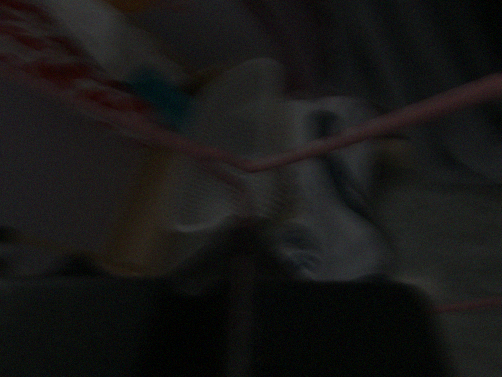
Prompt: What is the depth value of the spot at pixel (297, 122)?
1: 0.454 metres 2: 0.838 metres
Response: 1

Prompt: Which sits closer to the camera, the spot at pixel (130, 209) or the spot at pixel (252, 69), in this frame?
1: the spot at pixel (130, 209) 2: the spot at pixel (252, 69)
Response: 2

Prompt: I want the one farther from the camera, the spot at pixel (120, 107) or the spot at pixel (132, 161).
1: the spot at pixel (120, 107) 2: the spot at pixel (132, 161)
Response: 2

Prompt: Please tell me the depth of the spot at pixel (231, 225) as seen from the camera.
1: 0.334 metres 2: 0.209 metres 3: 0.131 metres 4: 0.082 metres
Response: 3

